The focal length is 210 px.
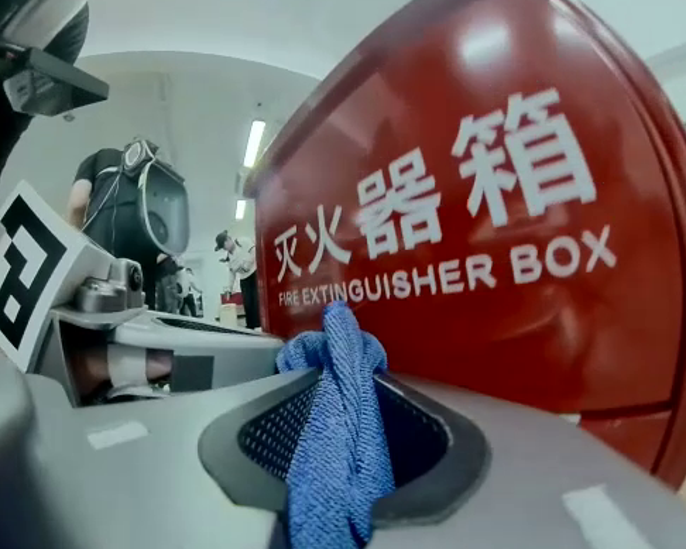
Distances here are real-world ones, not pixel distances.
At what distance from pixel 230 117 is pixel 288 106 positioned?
0.897 meters

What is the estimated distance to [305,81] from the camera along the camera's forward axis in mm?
1375

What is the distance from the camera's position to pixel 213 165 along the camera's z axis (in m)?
3.537

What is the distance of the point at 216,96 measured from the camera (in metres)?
2.108

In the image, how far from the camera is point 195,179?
3828mm

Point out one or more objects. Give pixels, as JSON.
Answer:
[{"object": "thicker twisted length", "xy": [336, 462]}, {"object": "box", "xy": [511, 194]}]

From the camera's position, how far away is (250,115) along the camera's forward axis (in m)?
2.554

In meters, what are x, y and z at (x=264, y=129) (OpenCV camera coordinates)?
(-1.133, -2.055, 2.601)

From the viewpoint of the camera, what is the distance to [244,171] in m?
3.514

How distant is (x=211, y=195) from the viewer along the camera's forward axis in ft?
14.848

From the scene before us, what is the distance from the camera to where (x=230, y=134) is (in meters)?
2.869

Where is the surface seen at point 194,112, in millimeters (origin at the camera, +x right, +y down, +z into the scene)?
(-2155, -2285, 2249)
